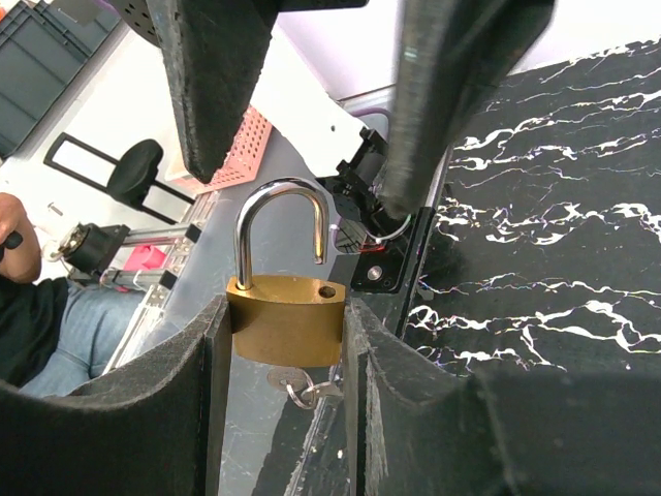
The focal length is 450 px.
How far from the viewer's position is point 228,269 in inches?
30.34

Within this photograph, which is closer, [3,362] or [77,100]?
[3,362]

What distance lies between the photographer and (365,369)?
0.089 metres

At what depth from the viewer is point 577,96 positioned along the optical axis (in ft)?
1.797

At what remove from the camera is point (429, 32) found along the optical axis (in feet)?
0.329

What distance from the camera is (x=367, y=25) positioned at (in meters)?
0.705

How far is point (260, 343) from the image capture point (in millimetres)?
146

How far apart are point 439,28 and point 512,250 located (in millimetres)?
421

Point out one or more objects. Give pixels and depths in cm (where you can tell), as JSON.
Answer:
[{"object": "shackle", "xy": [282, 187], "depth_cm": 13.9}, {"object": "key", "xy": [296, 385]}, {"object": "padlock", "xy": [286, 323], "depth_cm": 14.0}]

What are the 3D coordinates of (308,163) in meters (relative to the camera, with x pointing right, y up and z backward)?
(-0.025, 0.092, -0.493)

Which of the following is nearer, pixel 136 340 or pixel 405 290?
pixel 405 290

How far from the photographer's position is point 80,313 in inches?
38.90

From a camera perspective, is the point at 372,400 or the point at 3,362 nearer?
the point at 372,400

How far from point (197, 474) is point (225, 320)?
0.140 ft

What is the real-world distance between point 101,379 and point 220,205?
861 millimetres

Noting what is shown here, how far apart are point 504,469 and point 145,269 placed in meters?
0.963

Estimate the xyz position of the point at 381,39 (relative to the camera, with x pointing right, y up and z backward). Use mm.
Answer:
(81, 332, -719)

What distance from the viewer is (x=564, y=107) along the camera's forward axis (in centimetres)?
55.1
